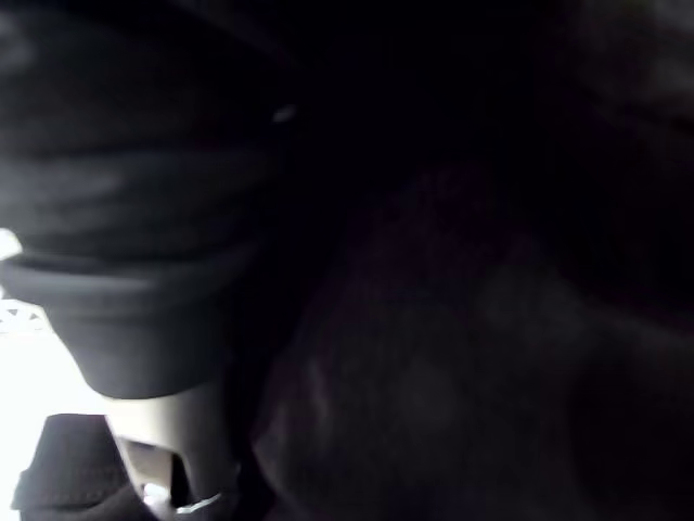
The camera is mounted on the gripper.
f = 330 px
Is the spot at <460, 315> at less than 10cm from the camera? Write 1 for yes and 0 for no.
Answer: 1
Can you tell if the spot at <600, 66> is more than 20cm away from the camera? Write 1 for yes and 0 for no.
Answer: 0
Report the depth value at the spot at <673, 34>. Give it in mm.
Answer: Approximately 69mm.
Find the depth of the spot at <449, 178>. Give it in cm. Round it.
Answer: Approximately 7cm.
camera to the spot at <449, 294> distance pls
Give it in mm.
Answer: Approximately 70mm.
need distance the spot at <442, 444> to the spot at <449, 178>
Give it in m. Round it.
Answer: Approximately 0.05m.
